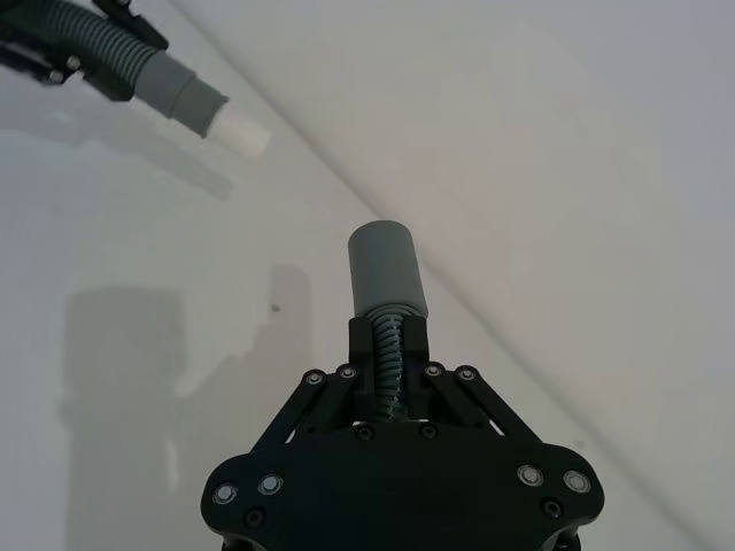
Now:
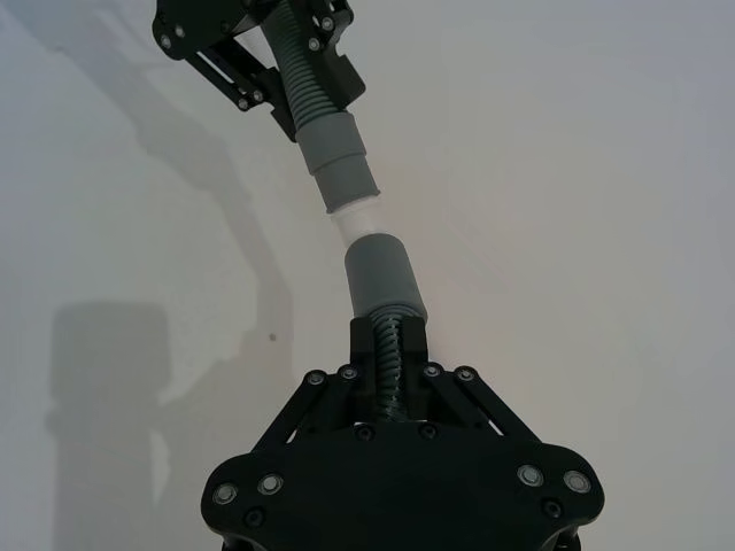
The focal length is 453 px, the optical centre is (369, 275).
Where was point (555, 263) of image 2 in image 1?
[545, 140]
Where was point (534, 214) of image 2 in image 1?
[509, 92]
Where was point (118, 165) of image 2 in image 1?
[37, 186]
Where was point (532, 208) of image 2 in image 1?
[505, 87]
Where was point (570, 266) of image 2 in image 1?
[562, 139]
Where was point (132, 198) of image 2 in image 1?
[67, 217]
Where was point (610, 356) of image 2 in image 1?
[626, 220]
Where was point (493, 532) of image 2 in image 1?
on the gripper
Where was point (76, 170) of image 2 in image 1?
out of view
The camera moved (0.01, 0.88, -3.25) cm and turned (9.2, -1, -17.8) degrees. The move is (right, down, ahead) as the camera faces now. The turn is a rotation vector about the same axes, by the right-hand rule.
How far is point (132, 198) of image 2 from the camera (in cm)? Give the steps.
Same point in image 1: (67, 217)
Lens distortion: small
Without the rotation = (67, 217) rotated by (-9.2, 1, 17.8) degrees = (105, 204)
Disparity in x = 105 - 132 = -27 px
Pixels from centre = 105 - 369 = -264 px
Depth = (focal length * move right - pixels from centre * move ahead) / disparity = (453 * 0.01 - (-264) * (-3.25)) / (-27) = (4.53 - 858) / (-27) = -853.47 / (-27) = 31.6 cm
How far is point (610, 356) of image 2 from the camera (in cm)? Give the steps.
Same point in image 1: (626, 220)
Lens distortion: small
Without the rotation = (626, 220) rotated by (-9.2, 1, 17.8) degrees = (632, 375)
Disparity in x = 632 - 610 = 22 px
Pixels from centre = 632 - 369 = 263 px
Depth = (focal length * move right - pixels from centre * move ahead) / disparity = (453 * 0.01 - 263 * (-3.25)) / 22 = (4.53 - (-854.75)) / 22 = 859.28 / 22 = 39.1 cm
